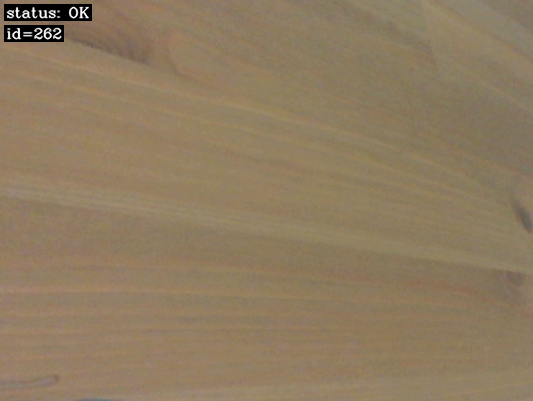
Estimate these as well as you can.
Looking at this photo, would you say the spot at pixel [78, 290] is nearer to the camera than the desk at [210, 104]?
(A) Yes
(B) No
A
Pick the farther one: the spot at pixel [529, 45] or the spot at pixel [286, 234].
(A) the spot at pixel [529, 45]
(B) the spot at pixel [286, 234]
A
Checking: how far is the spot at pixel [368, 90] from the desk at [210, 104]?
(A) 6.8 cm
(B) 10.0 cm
B
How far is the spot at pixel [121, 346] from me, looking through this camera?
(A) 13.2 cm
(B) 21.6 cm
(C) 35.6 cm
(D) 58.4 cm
B
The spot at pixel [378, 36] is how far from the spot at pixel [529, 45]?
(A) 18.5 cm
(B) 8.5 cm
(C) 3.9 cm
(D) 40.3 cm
A
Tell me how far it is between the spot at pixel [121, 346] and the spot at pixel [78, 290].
1.7 cm
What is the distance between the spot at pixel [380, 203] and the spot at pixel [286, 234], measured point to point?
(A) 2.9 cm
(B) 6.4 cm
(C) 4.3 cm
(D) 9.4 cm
B
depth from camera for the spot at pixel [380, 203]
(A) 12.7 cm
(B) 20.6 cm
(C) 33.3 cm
C
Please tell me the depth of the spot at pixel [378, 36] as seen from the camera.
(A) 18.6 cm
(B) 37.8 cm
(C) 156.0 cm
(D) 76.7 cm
B
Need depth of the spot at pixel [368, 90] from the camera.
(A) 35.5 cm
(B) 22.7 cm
A
